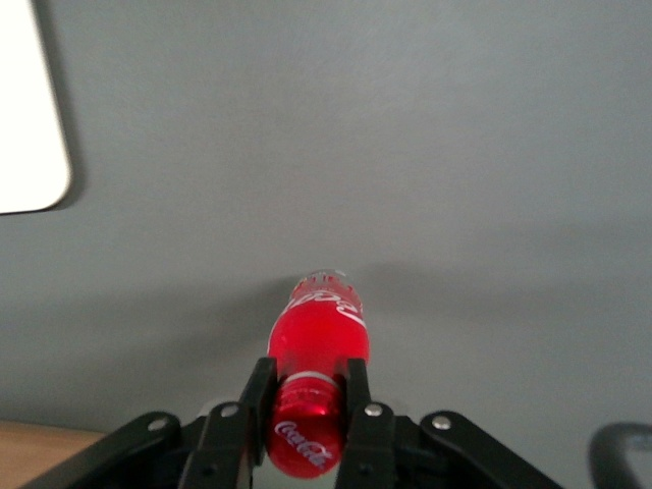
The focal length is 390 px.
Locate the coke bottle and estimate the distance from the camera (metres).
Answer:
(315,341), 0.158 m
